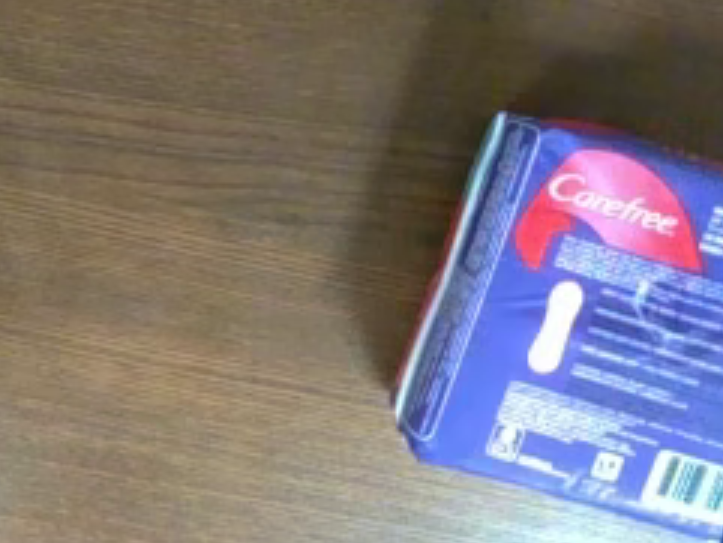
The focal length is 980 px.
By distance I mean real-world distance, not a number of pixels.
What distance is there between the point at <82, 289> and the point at <76, 388>?
=> ~39 millimetres
Estimate the distance from the camera to the point at <718, 130>.
=> ~367 millimetres
Under 870 millimetres from the camera, the point at <76, 388>? True or false?
=> True
Where along the depth axis is the point at <100, 475>, counting from the camera?
=> ~375 millimetres
From where the camera sits, does the point at <382, 469> lie nearer than the point at <460, 349>? True or false?
=> False
Depth estimate for the point at <394, 10>, please.
=> ~345 millimetres
Guess how far the point at <82, 289> is from the lens.
=> ~357 millimetres
